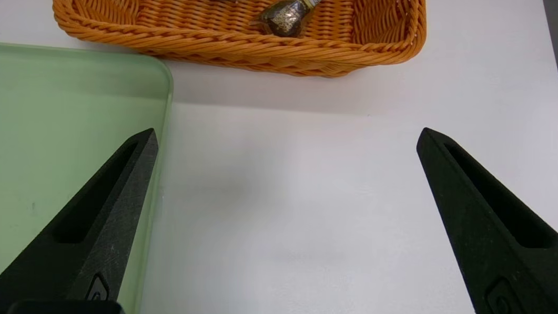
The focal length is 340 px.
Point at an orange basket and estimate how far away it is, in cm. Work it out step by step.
Pixel: (243, 47)
Endpoints: (56, 19), (425, 19)
Size in pixels = 425 - 56 = 369 px
Physical size ~ 29.0 cm
Distance = focal length * physical size / size in pixels = 340 * 29.0 / 369 = 26.7 cm
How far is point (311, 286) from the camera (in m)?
0.290
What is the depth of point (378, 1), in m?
0.324
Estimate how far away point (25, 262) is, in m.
0.067
